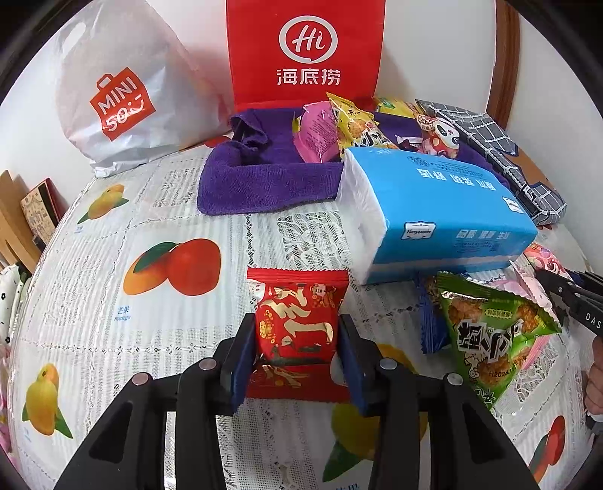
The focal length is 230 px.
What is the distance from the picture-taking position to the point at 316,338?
9.5 centimetres

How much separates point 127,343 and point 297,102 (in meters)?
0.365

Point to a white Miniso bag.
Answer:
(121, 98)

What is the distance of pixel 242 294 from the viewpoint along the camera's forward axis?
140 millimetres

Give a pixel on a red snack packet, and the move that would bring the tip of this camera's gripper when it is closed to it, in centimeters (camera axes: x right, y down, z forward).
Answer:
(297, 320), offset (0.0, -0.9, -3.1)

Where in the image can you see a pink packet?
(316, 132)

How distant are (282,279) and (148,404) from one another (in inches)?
3.23

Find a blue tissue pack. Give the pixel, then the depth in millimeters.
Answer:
[441,211], 105 millimeters

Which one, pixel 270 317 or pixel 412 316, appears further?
pixel 412 316

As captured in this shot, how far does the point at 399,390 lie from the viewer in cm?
6.1

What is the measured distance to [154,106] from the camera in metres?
0.212

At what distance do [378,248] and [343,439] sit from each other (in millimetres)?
97

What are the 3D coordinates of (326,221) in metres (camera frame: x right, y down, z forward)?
(0.024, -0.032, 0.181)

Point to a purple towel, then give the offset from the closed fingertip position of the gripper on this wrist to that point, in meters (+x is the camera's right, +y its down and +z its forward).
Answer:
(241, 180), offset (-0.043, -0.098, 0.038)

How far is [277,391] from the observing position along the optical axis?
9.6cm

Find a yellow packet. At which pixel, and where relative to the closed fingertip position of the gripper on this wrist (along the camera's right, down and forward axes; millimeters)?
(355, 128), offset (50, -148, 39)

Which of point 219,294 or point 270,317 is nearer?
point 270,317

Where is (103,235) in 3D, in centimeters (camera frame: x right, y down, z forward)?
(-19.9, -2.8, 17.5)

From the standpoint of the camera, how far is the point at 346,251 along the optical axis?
0.530 feet

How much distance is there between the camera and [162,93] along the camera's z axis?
20.2cm

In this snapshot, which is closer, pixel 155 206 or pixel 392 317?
pixel 392 317

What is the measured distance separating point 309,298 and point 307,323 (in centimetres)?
1.3

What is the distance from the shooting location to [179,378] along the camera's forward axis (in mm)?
66
